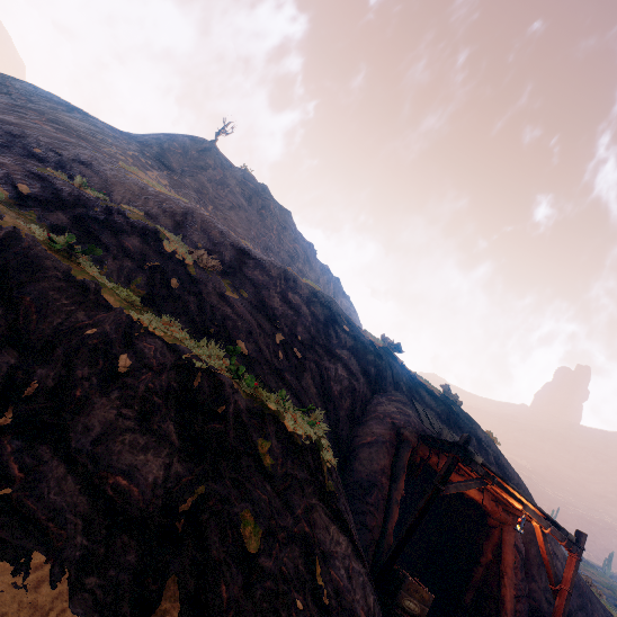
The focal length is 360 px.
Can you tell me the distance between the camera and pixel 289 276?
51.8 feet

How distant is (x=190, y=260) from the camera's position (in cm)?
1127

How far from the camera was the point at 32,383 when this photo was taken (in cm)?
469

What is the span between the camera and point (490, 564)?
12204 mm

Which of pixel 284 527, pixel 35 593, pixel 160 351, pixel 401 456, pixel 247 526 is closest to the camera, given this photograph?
pixel 35 593

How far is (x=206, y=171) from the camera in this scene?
1379 inches

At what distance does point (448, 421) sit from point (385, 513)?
6.29m

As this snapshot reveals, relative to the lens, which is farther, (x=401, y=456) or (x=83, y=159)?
(x=83, y=159)

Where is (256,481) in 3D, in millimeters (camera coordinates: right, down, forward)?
(-706, 2355, 5038)

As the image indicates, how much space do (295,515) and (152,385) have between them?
2.77 m

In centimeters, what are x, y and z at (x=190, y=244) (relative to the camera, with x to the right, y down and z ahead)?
(-451, -247, 1396)

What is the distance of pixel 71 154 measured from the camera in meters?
15.3

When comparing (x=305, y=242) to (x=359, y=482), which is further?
(x=305, y=242)

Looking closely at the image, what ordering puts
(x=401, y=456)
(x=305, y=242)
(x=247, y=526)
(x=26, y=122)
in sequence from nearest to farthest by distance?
(x=247, y=526), (x=401, y=456), (x=26, y=122), (x=305, y=242)

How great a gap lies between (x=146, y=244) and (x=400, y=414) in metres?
9.72

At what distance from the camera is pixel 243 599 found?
3.73 m

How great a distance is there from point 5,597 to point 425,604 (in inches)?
356

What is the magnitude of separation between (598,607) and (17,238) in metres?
21.1

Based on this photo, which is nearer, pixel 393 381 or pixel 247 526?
pixel 247 526

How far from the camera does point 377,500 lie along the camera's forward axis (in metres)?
10.1

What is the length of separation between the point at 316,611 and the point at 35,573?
2.82 metres

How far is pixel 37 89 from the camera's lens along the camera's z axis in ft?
88.7

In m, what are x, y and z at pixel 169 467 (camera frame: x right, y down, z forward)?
(-1.71, 1.96, 4.58)
